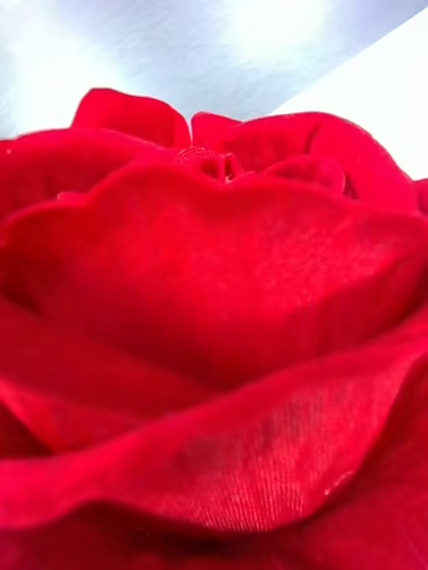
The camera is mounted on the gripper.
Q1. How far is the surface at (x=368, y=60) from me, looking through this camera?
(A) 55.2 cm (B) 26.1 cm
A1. (B) 26.1 cm

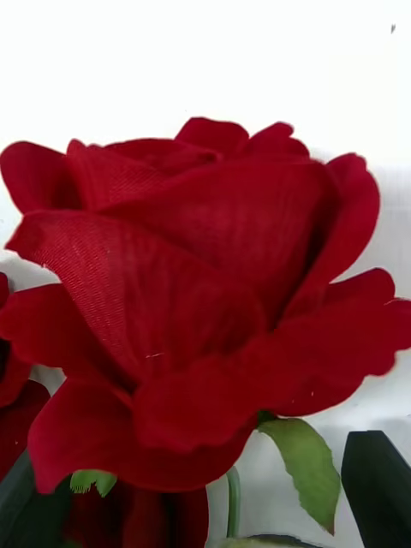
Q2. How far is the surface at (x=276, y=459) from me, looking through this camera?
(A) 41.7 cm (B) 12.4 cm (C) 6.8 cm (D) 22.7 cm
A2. (B) 12.4 cm

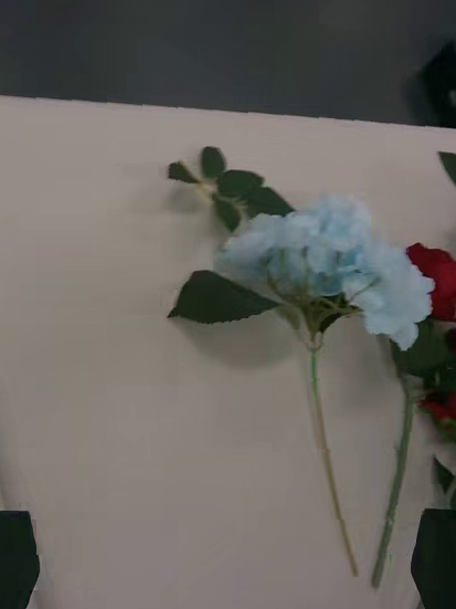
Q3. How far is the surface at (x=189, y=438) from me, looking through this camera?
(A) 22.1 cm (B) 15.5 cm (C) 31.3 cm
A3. (C) 31.3 cm

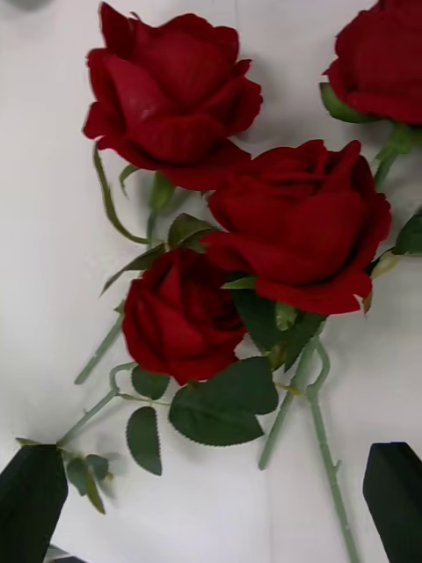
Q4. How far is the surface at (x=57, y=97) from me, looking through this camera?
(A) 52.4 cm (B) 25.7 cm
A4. (B) 25.7 cm

